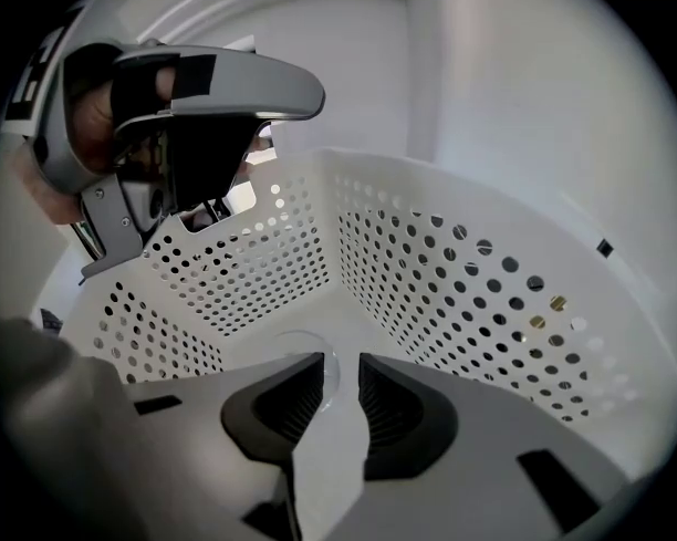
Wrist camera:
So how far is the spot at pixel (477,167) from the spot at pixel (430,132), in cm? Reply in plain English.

A string stretched from the spot at pixel (477,167) to the spot at pixel (430,132) would measure 48 cm.

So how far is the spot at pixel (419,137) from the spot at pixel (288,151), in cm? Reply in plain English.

A string stretched from the spot at pixel (419,137) to the spot at pixel (288,151) would measure 101 cm.

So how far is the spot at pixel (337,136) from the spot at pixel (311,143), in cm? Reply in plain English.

A string stretched from the spot at pixel (337,136) to the spot at pixel (311,143) would measure 22 cm.

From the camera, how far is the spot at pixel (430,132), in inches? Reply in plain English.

The z-distance from the camera to the spot at pixel (430,132) is 28 in.

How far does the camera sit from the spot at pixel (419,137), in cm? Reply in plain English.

Seen from the camera, the spot at pixel (419,137) lies at a depth of 87 cm.

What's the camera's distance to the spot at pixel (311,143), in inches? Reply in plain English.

The depth of the spot at pixel (311,143) is 45 in.

